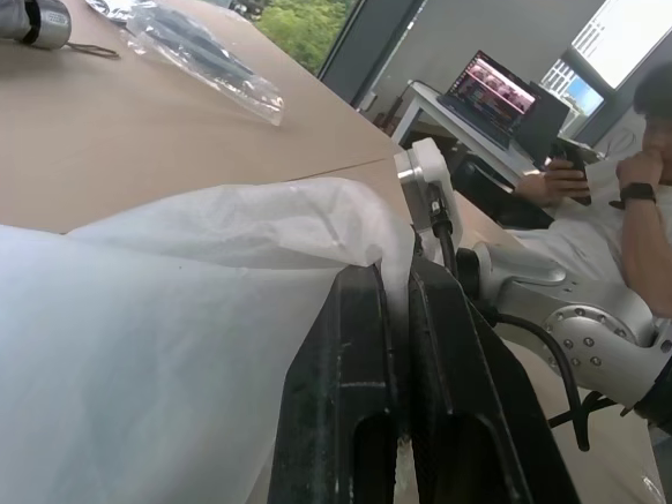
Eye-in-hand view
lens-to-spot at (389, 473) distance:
0.062 m
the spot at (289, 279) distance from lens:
0.103 m
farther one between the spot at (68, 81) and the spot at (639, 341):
the spot at (68, 81)
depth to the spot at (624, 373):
0.253 m
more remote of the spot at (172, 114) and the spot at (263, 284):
the spot at (172, 114)
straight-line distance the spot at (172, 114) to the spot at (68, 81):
0.076 m
